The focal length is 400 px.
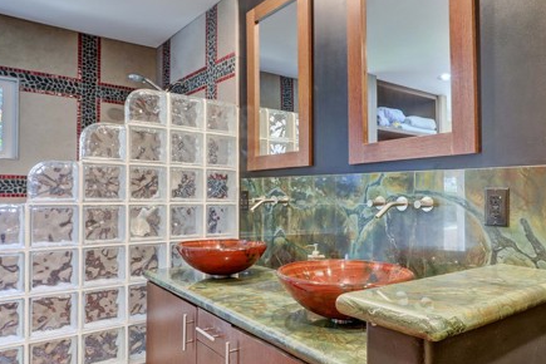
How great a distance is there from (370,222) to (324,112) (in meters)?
0.58

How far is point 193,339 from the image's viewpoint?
158 centimetres

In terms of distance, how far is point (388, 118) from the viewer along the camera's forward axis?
156 centimetres

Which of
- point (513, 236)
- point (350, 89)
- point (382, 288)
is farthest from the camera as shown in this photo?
point (350, 89)

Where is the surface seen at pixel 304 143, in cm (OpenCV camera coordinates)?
(15, -18, 194)

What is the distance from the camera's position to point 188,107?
2293mm

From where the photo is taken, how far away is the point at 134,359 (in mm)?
2118

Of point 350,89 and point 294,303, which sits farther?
point 350,89

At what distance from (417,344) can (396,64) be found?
45.8 inches

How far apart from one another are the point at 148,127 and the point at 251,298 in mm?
1123

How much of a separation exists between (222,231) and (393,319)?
5.89 feet

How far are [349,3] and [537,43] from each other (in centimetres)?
80

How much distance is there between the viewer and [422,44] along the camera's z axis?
1463 millimetres

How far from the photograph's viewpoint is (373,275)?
139 centimetres

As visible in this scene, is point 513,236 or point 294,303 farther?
point 294,303

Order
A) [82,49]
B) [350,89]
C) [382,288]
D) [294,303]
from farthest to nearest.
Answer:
[82,49] > [350,89] > [294,303] > [382,288]

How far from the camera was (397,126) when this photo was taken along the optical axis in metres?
1.53

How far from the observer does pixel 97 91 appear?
3.23 meters

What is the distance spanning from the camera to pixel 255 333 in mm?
1181

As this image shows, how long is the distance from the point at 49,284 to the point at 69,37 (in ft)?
6.73

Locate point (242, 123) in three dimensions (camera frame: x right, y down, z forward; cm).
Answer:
(-18, -35, 243)

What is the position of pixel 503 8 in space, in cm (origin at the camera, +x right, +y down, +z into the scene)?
(70, -53, 121)

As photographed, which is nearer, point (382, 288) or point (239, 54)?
point (382, 288)
